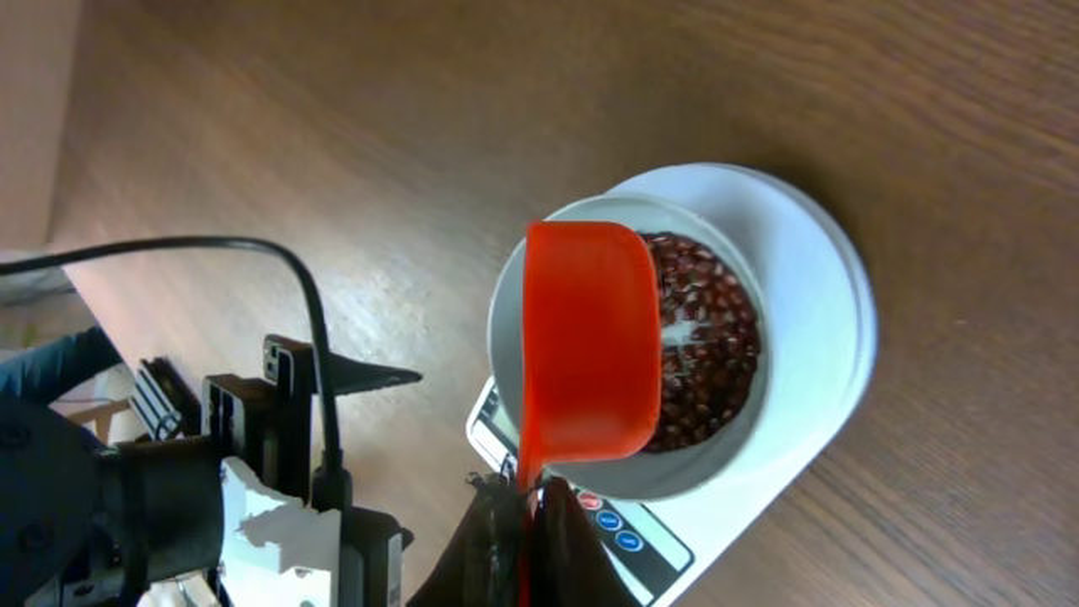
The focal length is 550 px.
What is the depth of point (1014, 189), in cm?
21.1
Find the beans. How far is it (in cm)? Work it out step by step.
Pixel: (708, 339)
Endpoints: (700, 243), (701, 440)
Span in the image = √((701 − 700)² + (440 − 243)²) = 197 px
True span ≈ 8.2 cm
Distance from the camera = focal length × true span / span in the image = 550 × 8.2 / 197 = 22.9 cm
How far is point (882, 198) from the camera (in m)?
0.234
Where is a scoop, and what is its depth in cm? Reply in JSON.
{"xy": [589, 344], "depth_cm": 9.3}
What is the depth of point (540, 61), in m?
0.323
